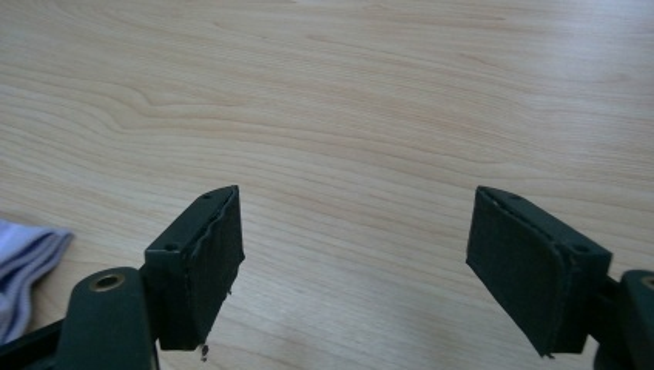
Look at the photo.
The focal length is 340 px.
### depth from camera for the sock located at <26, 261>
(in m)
Around 0.15 m

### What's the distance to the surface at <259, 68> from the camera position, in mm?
Around 241 mm

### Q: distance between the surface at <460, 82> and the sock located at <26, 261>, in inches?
Around 10 in

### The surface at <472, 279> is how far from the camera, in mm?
Around 134 mm

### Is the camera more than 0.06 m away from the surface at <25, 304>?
Yep

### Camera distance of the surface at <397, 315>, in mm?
Around 129 mm

